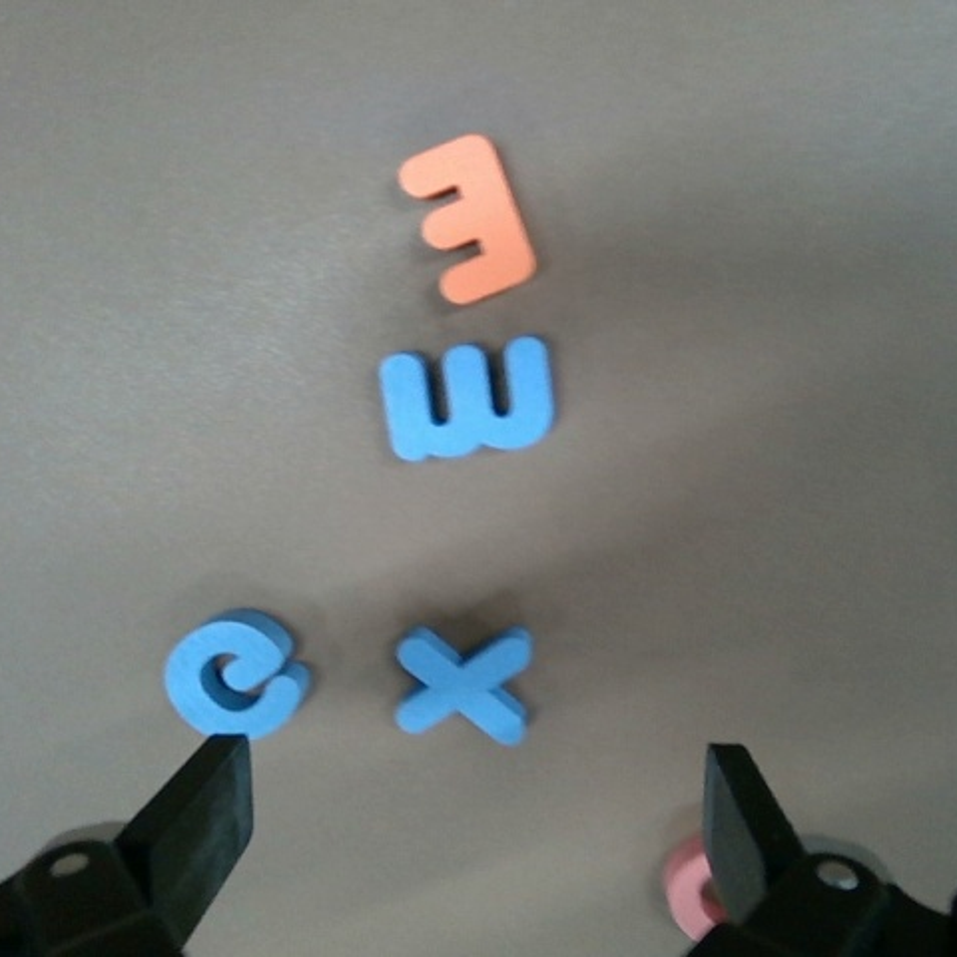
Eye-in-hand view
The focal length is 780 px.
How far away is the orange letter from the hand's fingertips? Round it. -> It measures 13cm.
